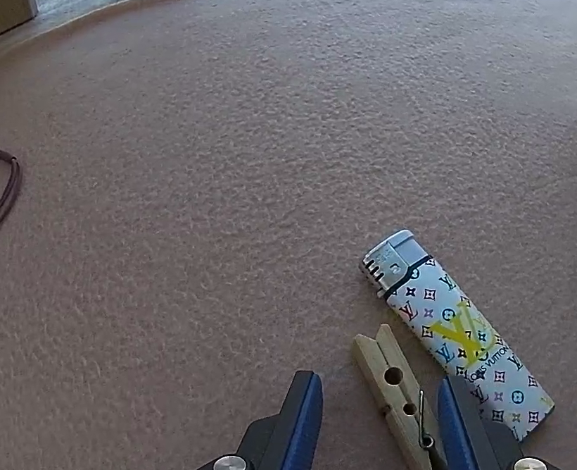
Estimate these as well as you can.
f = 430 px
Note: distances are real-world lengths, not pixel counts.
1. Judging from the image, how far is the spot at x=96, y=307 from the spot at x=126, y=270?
1.8 centimetres.
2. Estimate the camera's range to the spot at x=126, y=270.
15.5 centimetres.
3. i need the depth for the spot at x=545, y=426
11.8 centimetres.
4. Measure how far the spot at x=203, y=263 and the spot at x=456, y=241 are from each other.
9.5 centimetres.
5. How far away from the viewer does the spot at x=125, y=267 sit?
15.6 centimetres.
